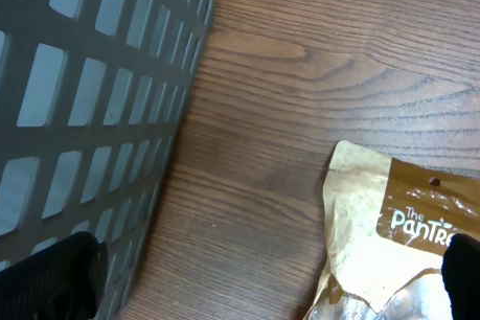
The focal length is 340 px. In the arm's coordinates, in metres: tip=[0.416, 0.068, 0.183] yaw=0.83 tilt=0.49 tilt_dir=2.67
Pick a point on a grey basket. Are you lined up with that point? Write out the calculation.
Grey basket: pixel (70, 22)
Where the gripper would land: (294, 178)
Error right in the image ≈ -0.066 m
Error up in the image ≈ 0.070 m
Image right, in the arm's axes = (cos(yaw), sin(yaw)) = (cos(0.83), sin(0.83)) = (0.675, 0.738)
Image up, in the arm's axes = (-sin(yaw), cos(yaw)) = (-0.738, 0.675)
Move = error right × image right + error up × image up = -0.066 × (0.675, 0.738) + 0.070 × (-0.738, 0.675) = (-0.096, -0.001) m
Target = tip + move = (0.416, 0.068) + (-0.096, -0.001) = (0.320, 0.067) m
Distance to move = √((-0.096)² + (-0.001)²) = 0.096 m
Lined up (within 0.02 m)? 0.096 ≥ 0.02, so no
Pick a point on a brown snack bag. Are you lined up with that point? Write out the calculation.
Brown snack bag: pixel (401, 205)
Where the gripper would land: (294, 178)
Error right in the image ≈ 0.078 m
Error up in the image ≈ -0.014 m
Image right, in the arm's axes = (cos(yaw), sin(yaw)) = (cos(0.83), sin(0.83)) = (0.675, 0.738)
Image up, in the arm's axes = (-sin(yaw), cos(yaw)) = (-0.738, 0.675)
Move = error right × image right + error up × image up = 0.078 × (0.675, 0.738) + (-0.014) × (-0.738, 0.675) = (0.063, 0.048) m
Target = tip + move = (0.416, 0.068) + (0.063, 0.048) = (0.479, 0.116) m
Distance to move = √(0.063² + 0.048²) = 0.079 m
Lined up (within 0.02 m)? 0.079 ≥ 0.02, so no
